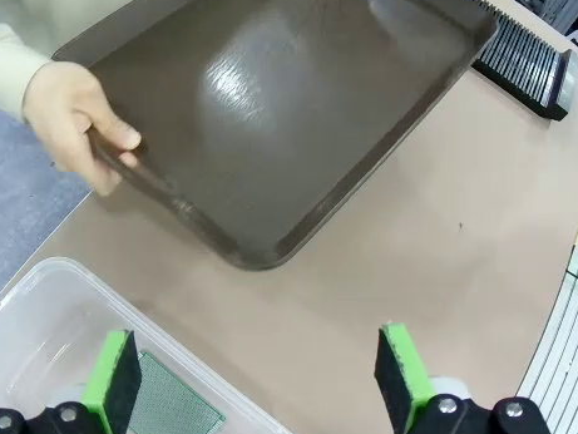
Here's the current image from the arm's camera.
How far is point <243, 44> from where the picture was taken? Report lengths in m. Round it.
0.45
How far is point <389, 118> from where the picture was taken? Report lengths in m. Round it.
0.42
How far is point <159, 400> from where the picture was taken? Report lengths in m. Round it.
0.45
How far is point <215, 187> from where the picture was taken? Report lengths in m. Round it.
0.38
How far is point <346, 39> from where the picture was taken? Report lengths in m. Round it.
0.47
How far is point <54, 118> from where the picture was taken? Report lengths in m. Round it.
0.33
